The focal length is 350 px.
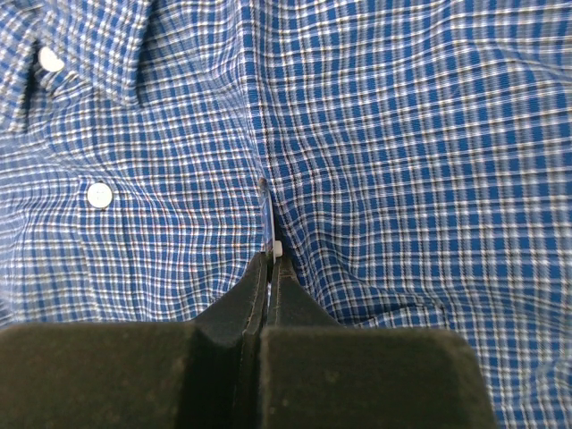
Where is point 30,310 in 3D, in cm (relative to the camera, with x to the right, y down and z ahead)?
(-14.3, 5.1, 19.2)

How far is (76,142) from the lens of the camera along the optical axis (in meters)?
0.172

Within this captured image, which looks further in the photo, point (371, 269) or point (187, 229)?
point (187, 229)

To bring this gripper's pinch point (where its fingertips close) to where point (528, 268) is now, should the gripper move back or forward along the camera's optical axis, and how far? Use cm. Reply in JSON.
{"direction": "back", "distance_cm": 2.1}

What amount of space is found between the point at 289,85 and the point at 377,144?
1.72 inches

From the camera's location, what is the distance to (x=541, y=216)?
12.7cm

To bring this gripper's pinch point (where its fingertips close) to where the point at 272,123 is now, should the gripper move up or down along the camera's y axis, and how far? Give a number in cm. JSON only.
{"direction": "up", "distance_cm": 5.8}

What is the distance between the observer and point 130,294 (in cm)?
18.6

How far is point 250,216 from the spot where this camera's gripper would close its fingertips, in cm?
2.6

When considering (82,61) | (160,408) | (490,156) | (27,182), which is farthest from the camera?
(27,182)

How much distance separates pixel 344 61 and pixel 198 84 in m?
0.067

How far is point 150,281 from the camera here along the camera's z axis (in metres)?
0.180

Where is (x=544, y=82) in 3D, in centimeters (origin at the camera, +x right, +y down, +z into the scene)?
(9.0, -4.8, 12.2)

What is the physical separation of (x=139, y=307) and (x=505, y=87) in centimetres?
19.4

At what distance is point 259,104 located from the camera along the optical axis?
0.141 meters

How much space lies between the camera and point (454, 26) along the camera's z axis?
127 millimetres

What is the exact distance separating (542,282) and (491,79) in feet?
0.254

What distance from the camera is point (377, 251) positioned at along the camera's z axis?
5.72 inches

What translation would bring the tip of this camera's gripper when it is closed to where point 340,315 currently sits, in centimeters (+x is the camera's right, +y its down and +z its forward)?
(2.9, 2.4, 0.4)

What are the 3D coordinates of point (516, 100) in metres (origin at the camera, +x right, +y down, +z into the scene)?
(0.082, -0.043, 0.125)

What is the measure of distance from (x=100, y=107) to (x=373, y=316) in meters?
0.160

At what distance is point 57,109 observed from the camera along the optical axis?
0.571 feet

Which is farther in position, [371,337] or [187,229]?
[187,229]

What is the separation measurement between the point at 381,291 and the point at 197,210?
0.092 metres

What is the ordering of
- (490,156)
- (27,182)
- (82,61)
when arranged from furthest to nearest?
1. (27,182)
2. (82,61)
3. (490,156)

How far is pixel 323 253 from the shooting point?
0.498ft

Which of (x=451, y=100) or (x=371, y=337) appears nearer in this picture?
(x=371, y=337)
